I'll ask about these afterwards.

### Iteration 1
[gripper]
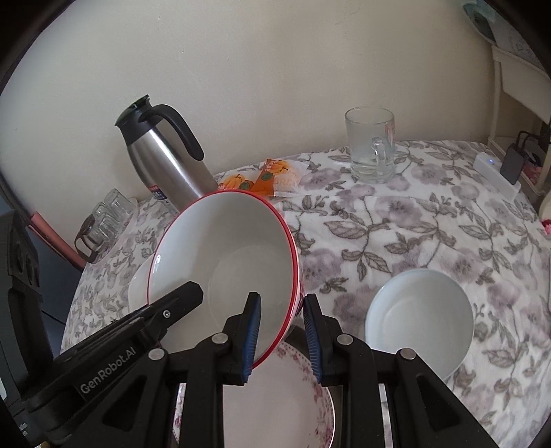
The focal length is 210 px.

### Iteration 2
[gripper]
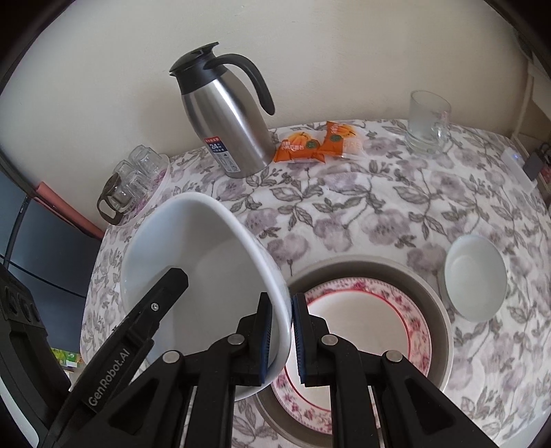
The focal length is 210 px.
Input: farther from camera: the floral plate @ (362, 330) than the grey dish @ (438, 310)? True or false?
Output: true
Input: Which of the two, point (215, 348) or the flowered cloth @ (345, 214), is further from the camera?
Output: the flowered cloth @ (345, 214)
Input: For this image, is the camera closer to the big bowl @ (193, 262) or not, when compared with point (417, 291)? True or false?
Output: true
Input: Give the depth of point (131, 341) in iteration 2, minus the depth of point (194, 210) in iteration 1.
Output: -7.6 cm
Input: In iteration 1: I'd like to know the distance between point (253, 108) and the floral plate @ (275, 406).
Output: 51.5 cm
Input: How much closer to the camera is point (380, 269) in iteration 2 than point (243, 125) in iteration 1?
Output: 21.3 cm
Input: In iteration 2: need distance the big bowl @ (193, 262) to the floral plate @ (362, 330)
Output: 19.9 cm
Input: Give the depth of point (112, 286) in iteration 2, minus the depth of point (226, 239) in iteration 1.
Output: 25.3 cm
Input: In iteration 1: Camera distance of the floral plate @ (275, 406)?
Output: 16.7 cm
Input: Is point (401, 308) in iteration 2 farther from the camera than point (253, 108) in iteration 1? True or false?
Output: false
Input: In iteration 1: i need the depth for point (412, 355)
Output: 6.2 cm
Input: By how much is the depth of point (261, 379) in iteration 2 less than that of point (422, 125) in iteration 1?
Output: 29.6 cm
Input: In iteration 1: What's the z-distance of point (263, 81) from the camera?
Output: 34.2 cm
